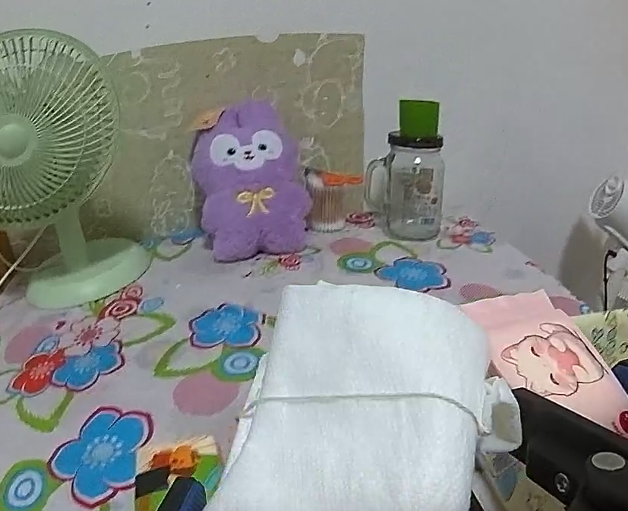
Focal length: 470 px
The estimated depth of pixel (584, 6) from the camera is 68 cm.
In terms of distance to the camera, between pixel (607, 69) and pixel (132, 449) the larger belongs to pixel (607, 69).
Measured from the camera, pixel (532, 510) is 20 cm away.
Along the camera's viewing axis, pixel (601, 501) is 6 cm out.
